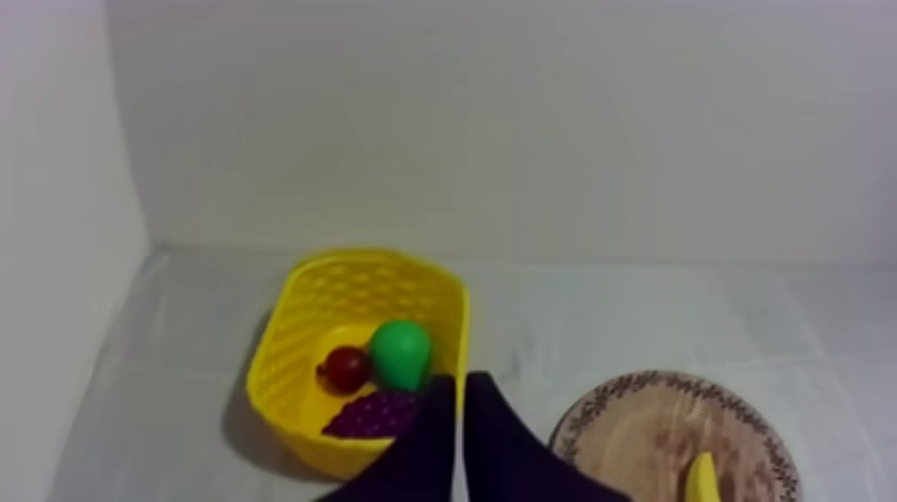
Query: whats closer to the camera the banana or the round wooden board
Result: the banana
Query: Set the gripper width for the green fruit: how wide is it in cm?
Result: approximately 6.6 cm
Query: Could you estimate how far the green fruit is from the camera in cm?
Result: approximately 54.5 cm
